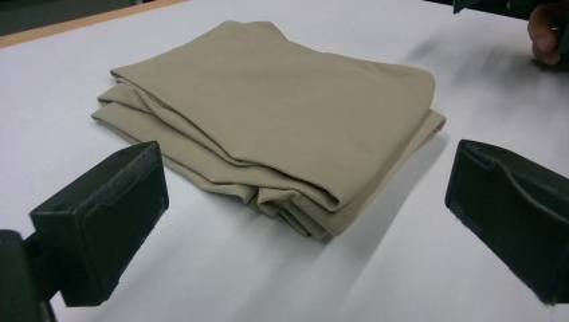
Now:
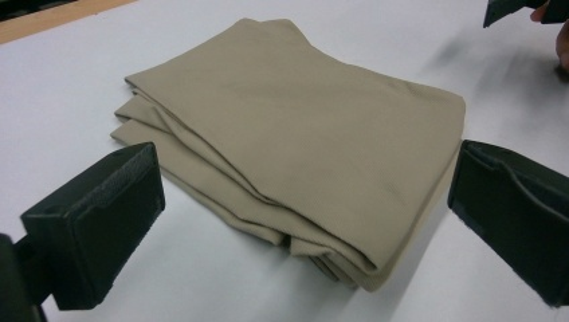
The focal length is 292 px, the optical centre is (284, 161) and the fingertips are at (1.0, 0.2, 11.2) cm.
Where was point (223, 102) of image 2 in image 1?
[203, 86]
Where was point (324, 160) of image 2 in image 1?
[295, 126]
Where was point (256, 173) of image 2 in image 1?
[230, 140]
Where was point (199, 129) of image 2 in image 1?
[178, 107]
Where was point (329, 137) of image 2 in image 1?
[301, 108]
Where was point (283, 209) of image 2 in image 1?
[254, 168]
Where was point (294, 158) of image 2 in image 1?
[267, 127]
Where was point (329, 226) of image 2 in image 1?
[294, 171]
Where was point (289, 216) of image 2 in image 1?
[258, 172]
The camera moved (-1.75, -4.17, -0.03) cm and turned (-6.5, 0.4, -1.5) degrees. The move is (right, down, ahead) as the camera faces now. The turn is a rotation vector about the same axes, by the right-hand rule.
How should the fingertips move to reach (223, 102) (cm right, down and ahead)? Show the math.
Same point in image 1: (203, 86)
Lens distortion: small
Corrected for the turn = (203, 86) rotated by (6.5, -0.4, 1.5) degrees = (200, 47)
Disparity in y = 47 − 102 = -55 px
Pixels from centre = 47 − 161 = -114 px
Depth = (focal length × move down − pixels from centre × move ahead) ÷ disparity = (292 × (-4.17) − (-114) × (-0.03)) ÷ (-55) = (-1217.64 − 3.42) ÷ (-55) = -1221.06 ÷ (-55) = 22.2 cm
Right of the camera = (x − centre x) × depth ÷ focal length = (223 − 284) × 22.2 ÷ 292 = -4.6 cm
Down from the camera = (y − centre y) × depth ÷ focal length = (102 − 161) × 22.2 ÷ 292 = -4.5 cm
Offset = (right, down, depth) − fingertips = (-4.6, -4.5, 22.2) − (1.0, 0.2, 11.2) = (-5.6, -4.7, 11.0) cm
If I closed now, would that point be between the fingertips? no
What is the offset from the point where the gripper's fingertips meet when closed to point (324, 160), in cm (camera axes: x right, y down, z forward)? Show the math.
Same point in image 1: (295, 126)
Lens distortion: small
Corrected for the turn = (295, 126) rotated by (6.5, -0.4, 1.5) degrees = (295, 92)
Disparity in y = 92 − 160 = -68 px
Pixels from centre = 92 − 161 = -69 px
Depth = (focal length × move down − pixels from centre × move ahead) ÷ disparity = (292 × (-4.17) − (-69) × (-0.03)) ÷ (-68) = (-1217.64 − 2.07) ÷ (-68) = -1219.71 ÷ (-68) = 17.9 cm
Right of the camera = (x − centre x) × depth ÷ focal length = (324 − 284) × 17.9 ÷ 292 = 2.5 cm
Down from the camera = (y − centre y) × depth ÷ focal length = (160 − 161) × 17.9 ÷ 292 = -0.1 cm
Offset = (right, down, depth) − fingertips = (2.5, -0.1, 17.9) − (1.0, 0.2, 11.2) = (1.5, -0.3, 6.7) cm
If I closed now, would that point be between the fingertips? no
